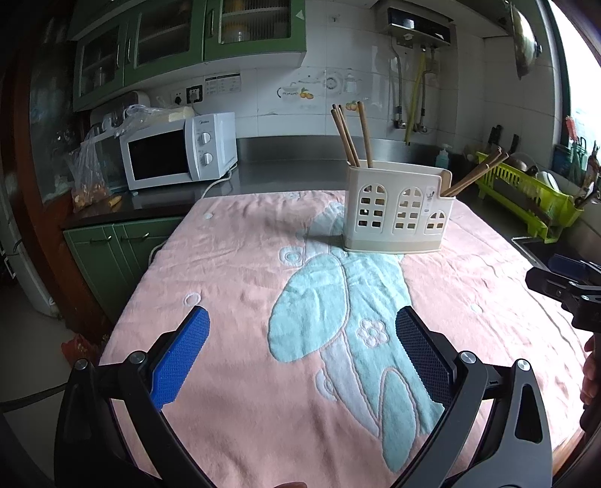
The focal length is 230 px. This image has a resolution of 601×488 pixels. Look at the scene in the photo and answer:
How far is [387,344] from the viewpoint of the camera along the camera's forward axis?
232 mm

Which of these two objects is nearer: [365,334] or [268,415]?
[268,415]

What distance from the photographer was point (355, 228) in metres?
0.365

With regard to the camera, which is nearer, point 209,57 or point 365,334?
point 365,334

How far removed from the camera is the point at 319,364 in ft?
0.700

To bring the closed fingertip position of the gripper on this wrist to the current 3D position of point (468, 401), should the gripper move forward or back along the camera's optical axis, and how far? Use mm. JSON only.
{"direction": "back", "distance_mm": 89}

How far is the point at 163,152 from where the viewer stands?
69.3cm

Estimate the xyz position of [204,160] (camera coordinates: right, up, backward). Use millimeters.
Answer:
(-343, 288, -721)

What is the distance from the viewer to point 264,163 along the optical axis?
1.002m

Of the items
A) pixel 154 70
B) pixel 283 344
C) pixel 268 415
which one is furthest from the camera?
pixel 154 70

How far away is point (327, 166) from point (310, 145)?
0.190 metres

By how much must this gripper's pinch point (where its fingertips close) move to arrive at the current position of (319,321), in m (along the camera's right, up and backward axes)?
(0.019, -0.058, -0.132)

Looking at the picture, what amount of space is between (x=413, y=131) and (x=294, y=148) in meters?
0.649

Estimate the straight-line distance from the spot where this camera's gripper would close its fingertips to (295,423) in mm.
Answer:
127

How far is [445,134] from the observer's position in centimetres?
98.3

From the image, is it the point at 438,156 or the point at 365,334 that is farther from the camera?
the point at 438,156

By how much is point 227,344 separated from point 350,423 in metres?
0.153

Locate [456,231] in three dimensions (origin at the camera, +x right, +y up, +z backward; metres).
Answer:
(0.350, 0.026, -0.445)

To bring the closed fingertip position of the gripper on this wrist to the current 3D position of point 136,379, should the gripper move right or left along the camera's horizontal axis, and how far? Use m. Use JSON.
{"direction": "left", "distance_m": 0.054}

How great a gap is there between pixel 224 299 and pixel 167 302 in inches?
3.37

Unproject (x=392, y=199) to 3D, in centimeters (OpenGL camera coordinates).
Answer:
(13.5, 6.6, -32.9)

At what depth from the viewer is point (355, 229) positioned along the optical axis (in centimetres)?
36.6

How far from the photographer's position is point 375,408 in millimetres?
169

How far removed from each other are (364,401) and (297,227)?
1.112ft

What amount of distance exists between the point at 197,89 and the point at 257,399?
121.3 centimetres

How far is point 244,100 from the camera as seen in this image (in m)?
0.925

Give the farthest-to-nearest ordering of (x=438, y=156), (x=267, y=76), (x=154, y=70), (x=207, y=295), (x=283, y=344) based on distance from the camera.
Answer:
1. (x=438, y=156)
2. (x=267, y=76)
3. (x=154, y=70)
4. (x=207, y=295)
5. (x=283, y=344)
